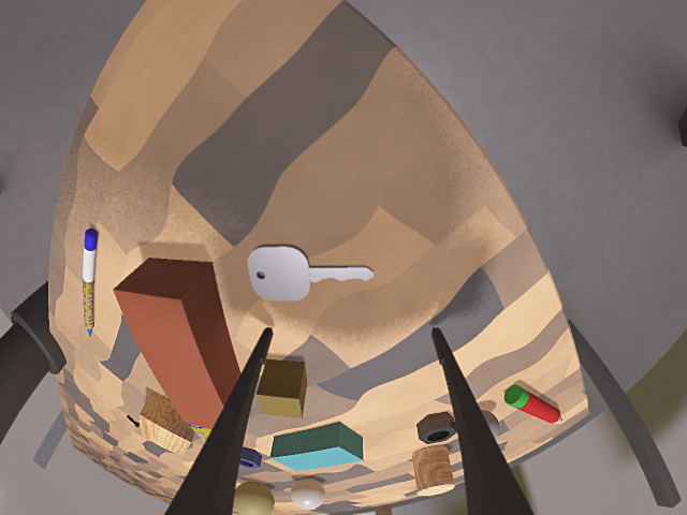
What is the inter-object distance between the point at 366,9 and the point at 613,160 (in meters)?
1.376

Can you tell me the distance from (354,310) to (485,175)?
0.269 ft

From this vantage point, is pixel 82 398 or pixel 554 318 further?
pixel 82 398

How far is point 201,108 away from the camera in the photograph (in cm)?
8.5

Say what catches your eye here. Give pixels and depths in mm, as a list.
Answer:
- block [282,388]: 125 mm
- marker [531,405]: 149 mm
- cylinder [433,470]: 175 mm
- key [292,271]: 113 mm
- nut [435,425]: 160 mm
- pen [89,277]: 115 mm

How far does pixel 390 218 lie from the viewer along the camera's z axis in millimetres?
105

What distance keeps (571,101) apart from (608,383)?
4.660ft

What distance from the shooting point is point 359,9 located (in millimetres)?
697

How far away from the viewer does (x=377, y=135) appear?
0.296 feet

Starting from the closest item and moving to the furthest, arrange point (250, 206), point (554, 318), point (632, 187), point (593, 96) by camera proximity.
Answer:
1. point (250, 206)
2. point (554, 318)
3. point (593, 96)
4. point (632, 187)

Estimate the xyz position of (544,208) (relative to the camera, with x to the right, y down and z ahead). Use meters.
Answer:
(0.925, -0.225, 1.017)

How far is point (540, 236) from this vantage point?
3.543 ft

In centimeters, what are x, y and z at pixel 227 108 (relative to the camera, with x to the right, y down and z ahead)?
(-4.3, -5.5, 8.5)

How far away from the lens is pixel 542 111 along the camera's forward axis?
82.0cm

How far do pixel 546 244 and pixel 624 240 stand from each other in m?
0.732

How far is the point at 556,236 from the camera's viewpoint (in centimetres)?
107.6

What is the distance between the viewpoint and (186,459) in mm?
259

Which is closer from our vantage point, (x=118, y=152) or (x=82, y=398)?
(x=118, y=152)
